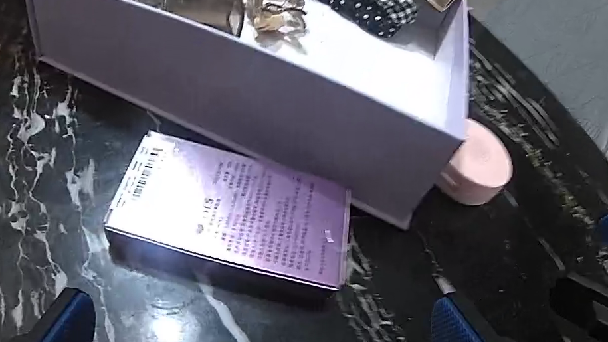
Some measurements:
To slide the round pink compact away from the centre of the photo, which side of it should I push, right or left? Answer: Left
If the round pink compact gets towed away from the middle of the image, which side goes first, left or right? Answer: Right
